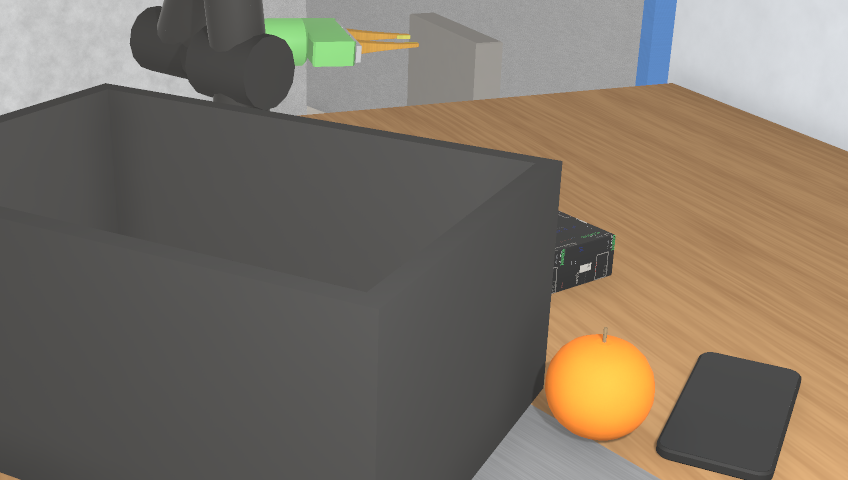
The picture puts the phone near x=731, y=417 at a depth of 30 inches.
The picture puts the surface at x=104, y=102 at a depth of 34 inches.
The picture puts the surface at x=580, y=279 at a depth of 38 inches.
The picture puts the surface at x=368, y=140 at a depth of 31 inches.
